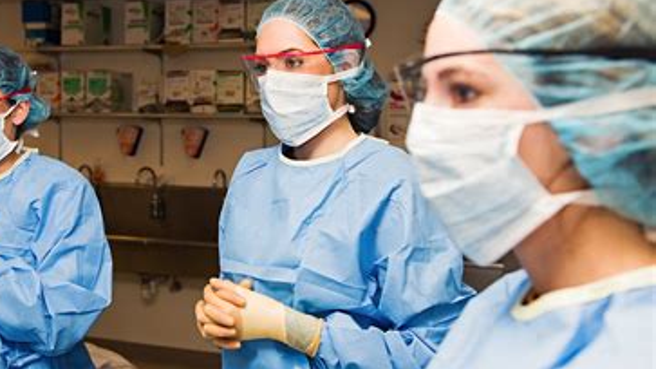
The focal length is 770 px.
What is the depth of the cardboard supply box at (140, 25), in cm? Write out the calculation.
Edge pixels: (142, 0), (142, 45)
Physical size: about 25.0 cm
Size in pixels = 45 - 0 = 45 px
Depth = focal length * physical size / size in pixels = 770 * 25.0 / 45 = 427.8 cm
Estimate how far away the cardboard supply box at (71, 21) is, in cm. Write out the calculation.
Edge pixels: (72, 1), (73, 45)
Physical size: about 24.7 cm
Size in pixels = sqrt((73 - 72)^2 + (45 - 1)^2) = 44 px
Depth = focal length * physical size / size in pixels = 770 * 24.7 / 44 = 432.2 cm
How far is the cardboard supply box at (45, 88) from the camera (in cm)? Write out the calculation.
Edge pixels: (48, 66), (52, 111)
Physical size: about 26.9 cm
Size in pixels = sqrt((52 - 48)^2 + (111 - 66)^2) = 45 px
Depth = focal length * physical size / size in pixels = 770 * 26.9 / 45 = 460.3 cm
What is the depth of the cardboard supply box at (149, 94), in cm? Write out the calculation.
Edge pixels: (147, 80), (147, 112)
Physical size: about 18.4 cm
Size in pixels = 112 - 80 = 32 px
Depth = focal length * physical size / size in pixels = 770 * 18.4 / 32 = 442.7 cm
